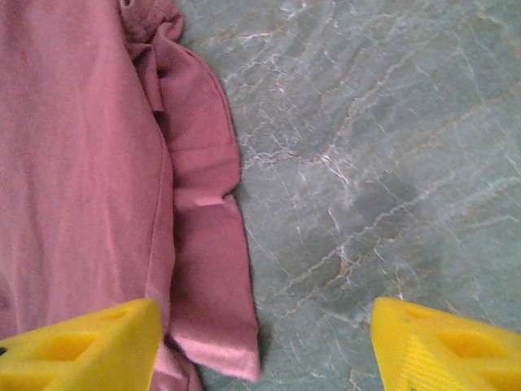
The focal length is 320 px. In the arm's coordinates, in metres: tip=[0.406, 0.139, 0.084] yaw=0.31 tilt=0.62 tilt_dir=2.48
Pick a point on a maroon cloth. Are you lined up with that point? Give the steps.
Maroon cloth: at (120, 154)
Going straight down, the gripper lands at: (315, 272)
Offset right in the image ≈ -0.083 m
Offset up in the image ≈ 0.056 m
Image right, in the arm's axes = (cos(yaw), sin(yaw)) = (cos(0.31), sin(0.31)) = (0.952, 0.305)
Image up, in the arm's axes = (-sin(yaw), cos(yaw)) = (-0.305, 0.952)
Move = offset right × image right + offset up × image up = -0.083 × (0.952, 0.305) + 0.056 × (-0.305, 0.952) = (-0.096, 0.028) m
Goal = tip + move = (0.406, 0.139) + (-0.096, 0.028) = (0.310, 0.167) m
Distance to move = √((-0.096)² + 0.028²) = 0.100 m
Lined up (within 0.02 m)? 0.100 ≥ 0.02, so no
